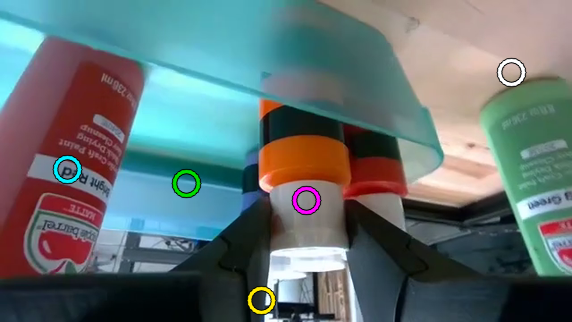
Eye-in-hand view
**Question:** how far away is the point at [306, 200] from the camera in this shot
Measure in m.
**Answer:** 0.093

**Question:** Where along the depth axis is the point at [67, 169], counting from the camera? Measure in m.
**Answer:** 0.113

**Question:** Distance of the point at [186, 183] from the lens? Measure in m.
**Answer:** 0.247

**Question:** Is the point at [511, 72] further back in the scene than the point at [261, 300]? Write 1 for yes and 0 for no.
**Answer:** 1

